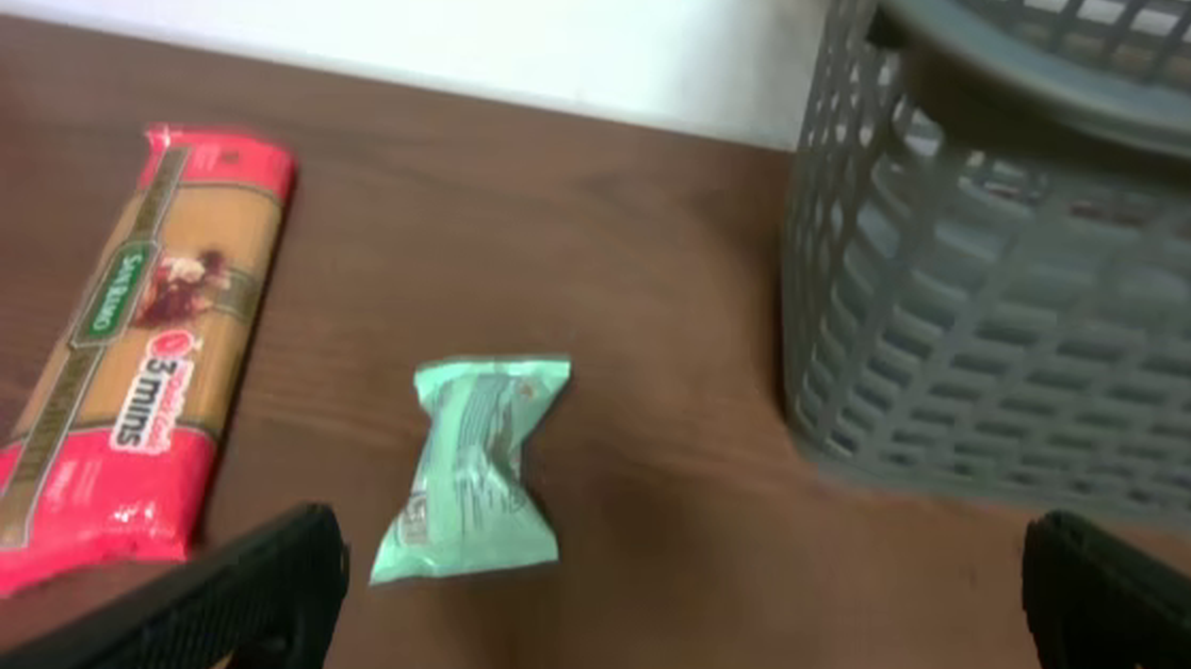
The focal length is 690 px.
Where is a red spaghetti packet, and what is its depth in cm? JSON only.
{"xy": [111, 442], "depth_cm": 31.4}
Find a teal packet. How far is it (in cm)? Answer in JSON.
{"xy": [471, 527], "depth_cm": 31.2}
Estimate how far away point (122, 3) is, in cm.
56.6
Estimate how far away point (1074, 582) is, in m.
0.082
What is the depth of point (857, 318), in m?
0.300
